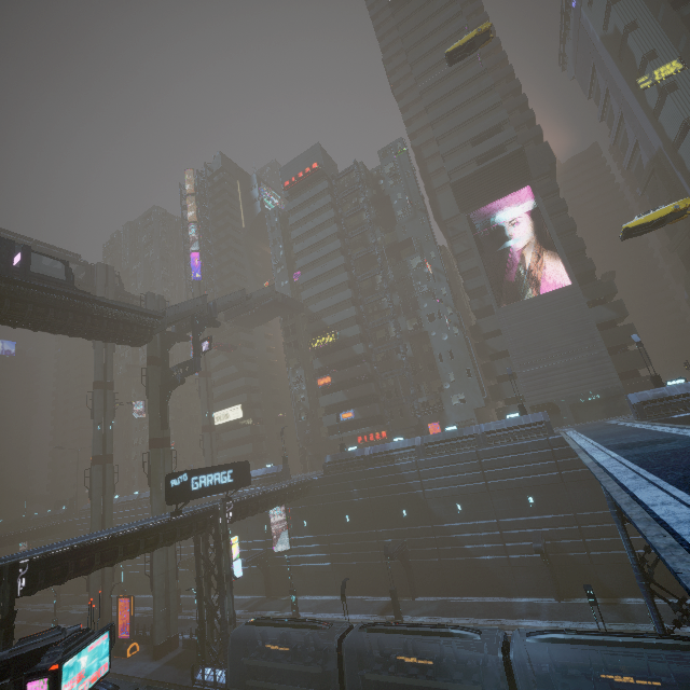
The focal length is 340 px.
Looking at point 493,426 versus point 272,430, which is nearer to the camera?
point 493,426

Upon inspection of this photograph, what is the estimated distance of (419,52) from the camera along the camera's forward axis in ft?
172

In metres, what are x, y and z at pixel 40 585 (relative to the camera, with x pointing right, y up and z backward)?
(-16.11, -12.75, -18.25)

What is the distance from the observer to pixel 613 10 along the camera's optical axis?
50812 millimetres

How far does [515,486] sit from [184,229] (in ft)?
260

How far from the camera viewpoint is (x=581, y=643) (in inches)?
548

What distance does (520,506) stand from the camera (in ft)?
97.7

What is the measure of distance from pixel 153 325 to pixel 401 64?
62821 mm

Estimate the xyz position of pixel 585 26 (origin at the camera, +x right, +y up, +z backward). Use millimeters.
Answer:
(42103, 55666, -60281)

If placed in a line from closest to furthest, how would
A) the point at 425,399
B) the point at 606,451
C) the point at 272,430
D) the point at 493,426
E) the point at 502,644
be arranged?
1. the point at 606,451
2. the point at 502,644
3. the point at 493,426
4. the point at 425,399
5. the point at 272,430

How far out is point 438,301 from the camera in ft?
161

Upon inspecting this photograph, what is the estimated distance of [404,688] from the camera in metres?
18.2

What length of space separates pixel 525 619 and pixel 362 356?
109 feet

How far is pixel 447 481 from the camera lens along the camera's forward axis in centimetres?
3275

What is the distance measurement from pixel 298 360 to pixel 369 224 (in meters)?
24.9

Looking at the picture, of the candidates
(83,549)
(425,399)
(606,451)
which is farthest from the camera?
(425,399)

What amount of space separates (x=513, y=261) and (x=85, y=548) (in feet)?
222

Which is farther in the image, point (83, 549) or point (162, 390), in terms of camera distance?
point (162, 390)

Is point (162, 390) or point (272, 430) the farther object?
point (272, 430)

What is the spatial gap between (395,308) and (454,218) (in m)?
16.2

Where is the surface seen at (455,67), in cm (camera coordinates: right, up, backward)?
(1572, 3948, -4906)

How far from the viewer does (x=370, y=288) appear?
181 ft

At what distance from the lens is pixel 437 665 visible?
635 inches
